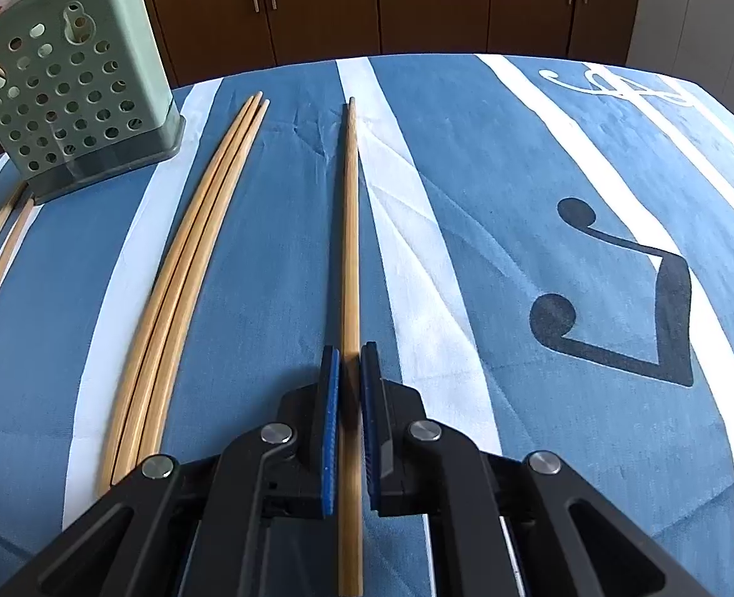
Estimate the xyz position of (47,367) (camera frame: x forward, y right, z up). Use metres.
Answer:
(0.131, -0.146, -0.036)

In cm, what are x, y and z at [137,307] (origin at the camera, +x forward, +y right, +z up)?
(15.0, -10.1, -0.6)

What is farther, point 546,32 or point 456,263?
point 546,32

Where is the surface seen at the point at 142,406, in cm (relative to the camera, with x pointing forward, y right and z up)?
(11.9, -8.0, -4.1)

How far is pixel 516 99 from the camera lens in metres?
0.244

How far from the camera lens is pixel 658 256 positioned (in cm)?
15.4

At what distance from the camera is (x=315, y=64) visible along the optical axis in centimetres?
28.8

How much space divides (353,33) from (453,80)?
1110 millimetres

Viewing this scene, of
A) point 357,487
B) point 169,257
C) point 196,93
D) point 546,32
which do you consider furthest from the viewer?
point 546,32

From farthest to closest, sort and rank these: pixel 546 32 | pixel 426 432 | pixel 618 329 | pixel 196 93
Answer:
pixel 546 32
pixel 196 93
pixel 618 329
pixel 426 432

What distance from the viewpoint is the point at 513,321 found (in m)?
0.140

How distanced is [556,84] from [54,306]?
0.395 meters

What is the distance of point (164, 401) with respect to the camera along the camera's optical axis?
0.402ft

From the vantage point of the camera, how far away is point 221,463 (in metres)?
0.066

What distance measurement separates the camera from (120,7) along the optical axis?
0.420ft

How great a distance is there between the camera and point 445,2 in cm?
102.2

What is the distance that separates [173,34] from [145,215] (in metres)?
1.257

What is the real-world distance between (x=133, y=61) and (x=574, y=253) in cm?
25.3

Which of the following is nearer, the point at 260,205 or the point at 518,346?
the point at 518,346

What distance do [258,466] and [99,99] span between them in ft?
0.746

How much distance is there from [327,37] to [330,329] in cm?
131.0

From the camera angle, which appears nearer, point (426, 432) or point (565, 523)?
point (565, 523)

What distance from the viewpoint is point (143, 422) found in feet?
0.386
